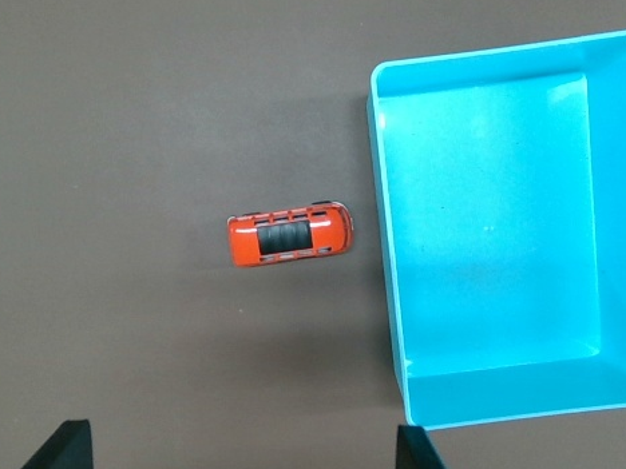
The camera sees pixel column 63, row 174 at a depth of 20.7 in.
The camera sees pixel column 265, row 333 at a depth of 21.6 in.
The camera sees pixel column 151, row 370 at a depth of 21.5 in.
